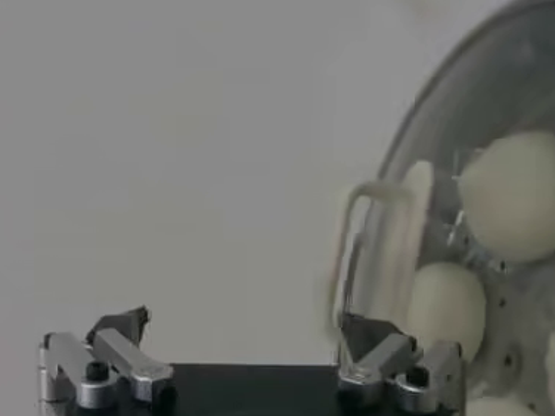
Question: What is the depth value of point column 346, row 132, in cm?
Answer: About 59.2 cm.

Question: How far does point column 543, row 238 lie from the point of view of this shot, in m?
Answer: About 0.297 m.

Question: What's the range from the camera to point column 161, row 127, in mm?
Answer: About 556 mm.

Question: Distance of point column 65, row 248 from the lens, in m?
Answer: About 0.534 m.

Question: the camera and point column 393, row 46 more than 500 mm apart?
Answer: Yes.

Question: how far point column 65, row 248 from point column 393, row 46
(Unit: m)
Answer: About 0.458 m.

